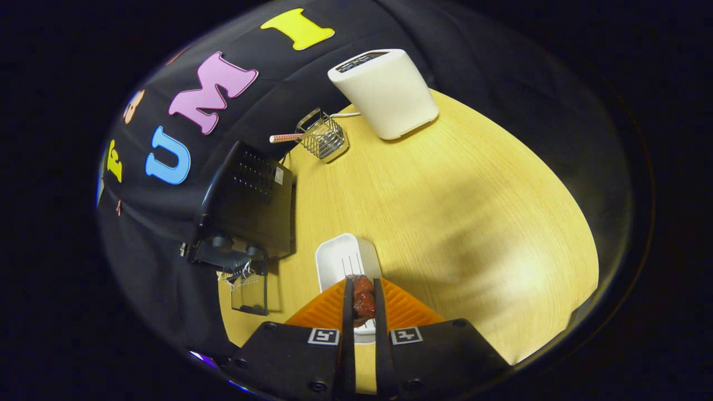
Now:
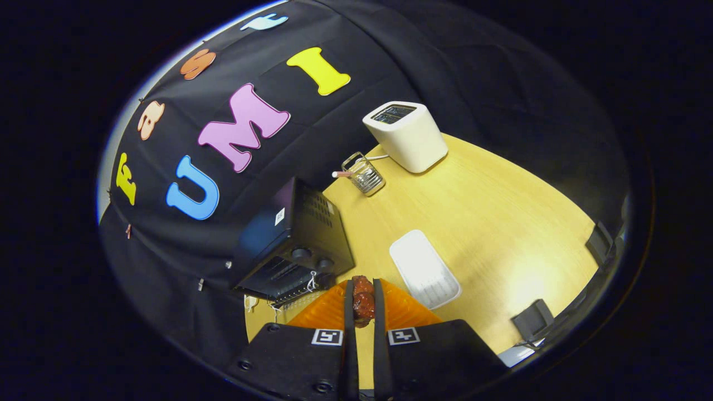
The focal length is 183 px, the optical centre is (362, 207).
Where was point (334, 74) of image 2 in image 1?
[314, 30]
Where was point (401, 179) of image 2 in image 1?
[368, 145]
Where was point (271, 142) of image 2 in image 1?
[238, 101]
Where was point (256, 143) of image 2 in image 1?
[222, 104]
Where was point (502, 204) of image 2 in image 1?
[498, 212]
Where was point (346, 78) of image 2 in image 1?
[329, 32]
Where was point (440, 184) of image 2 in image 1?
[414, 159]
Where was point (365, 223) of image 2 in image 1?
[314, 199]
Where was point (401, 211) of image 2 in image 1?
[353, 191]
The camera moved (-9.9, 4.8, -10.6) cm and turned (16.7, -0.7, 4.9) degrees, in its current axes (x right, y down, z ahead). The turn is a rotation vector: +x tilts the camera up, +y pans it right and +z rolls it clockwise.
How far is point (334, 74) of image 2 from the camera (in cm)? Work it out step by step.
Same point in image 1: (314, 30)
Lens distortion: too large to triangulate
Estimated depth ~ 56.8 cm
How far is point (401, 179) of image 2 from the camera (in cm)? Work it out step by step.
Same point in image 1: (368, 145)
Lens distortion: too large to triangulate
Estimated depth ~ 47.9 cm
